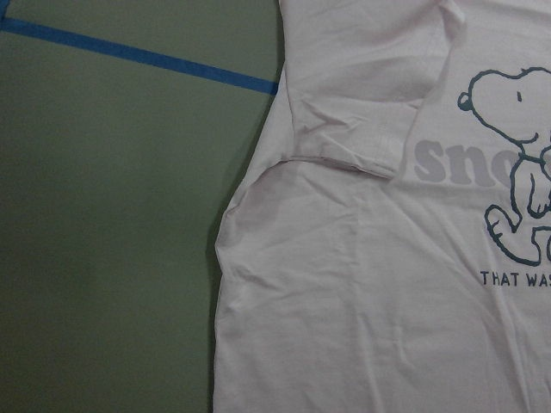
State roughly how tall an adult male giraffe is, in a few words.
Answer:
About 5 to 5.5 meters
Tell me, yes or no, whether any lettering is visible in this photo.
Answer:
Yes, some lettering is visible.
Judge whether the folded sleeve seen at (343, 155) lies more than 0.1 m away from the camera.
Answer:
yes
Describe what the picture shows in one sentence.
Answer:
A pale T-shirt with a cartoon dog and lettering printed on it lies on a green surface marked with blue tape, with one sleeve folded over the front.
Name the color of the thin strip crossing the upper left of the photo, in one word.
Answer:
Blue
